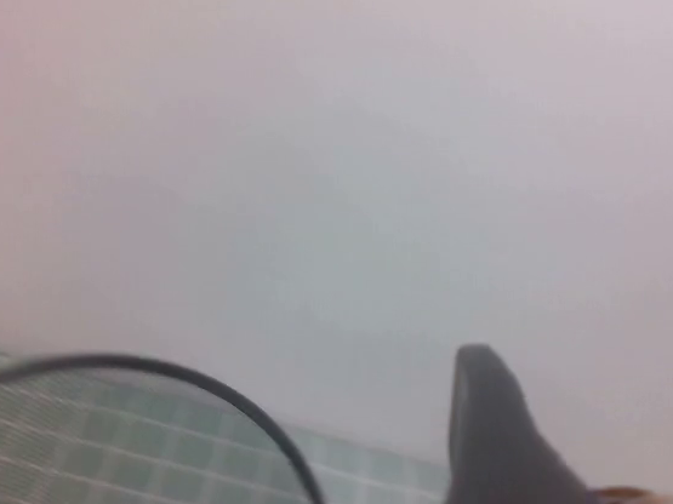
hey which is further back, the surface at (125, 165) or the surface at (416, 448)
Answer: The surface at (416, 448).
hey which is further back, the surface at (201, 446) or the surface at (528, 141)
Answer: The surface at (201, 446).
hey which is further back, the surface at (138, 399) or the surface at (634, 288)
Answer: The surface at (138, 399).
i need the depth for the surface at (6, 444)
Answer in centimetres.
Answer: Approx. 73.3 centimetres.
If I drew a straight line from the surface at (634, 288) to the surface at (201, 446), how long would it be, in centimetres?
Answer: Approx. 45.1 centimetres.
For the log: distance between the surface at (416, 448) and the surface at (138, 399), in centimetres?
Answer: Approx. 28.8 centimetres.
